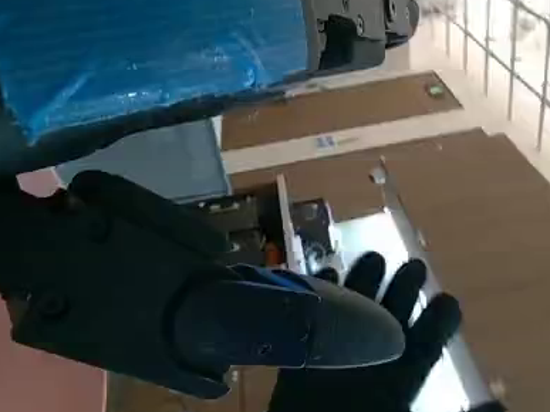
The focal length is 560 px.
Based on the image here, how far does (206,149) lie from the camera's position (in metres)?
1.10

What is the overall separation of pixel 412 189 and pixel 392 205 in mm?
163

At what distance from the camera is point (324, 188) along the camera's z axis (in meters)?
3.54

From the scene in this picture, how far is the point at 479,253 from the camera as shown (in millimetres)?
2886

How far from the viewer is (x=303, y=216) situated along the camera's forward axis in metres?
3.16

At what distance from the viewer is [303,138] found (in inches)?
159.32

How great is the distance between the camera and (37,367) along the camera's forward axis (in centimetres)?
34.0

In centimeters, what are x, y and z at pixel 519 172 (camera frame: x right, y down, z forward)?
(155.7, -21.3, 342.2)

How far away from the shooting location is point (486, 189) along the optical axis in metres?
3.32

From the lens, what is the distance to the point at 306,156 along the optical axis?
384.0 centimetres

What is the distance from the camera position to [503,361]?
7.664 ft

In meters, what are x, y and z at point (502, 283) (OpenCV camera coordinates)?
(1.138, 0.388, 2.694)

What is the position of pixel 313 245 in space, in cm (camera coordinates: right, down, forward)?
(21.7, 21.7, 309.7)
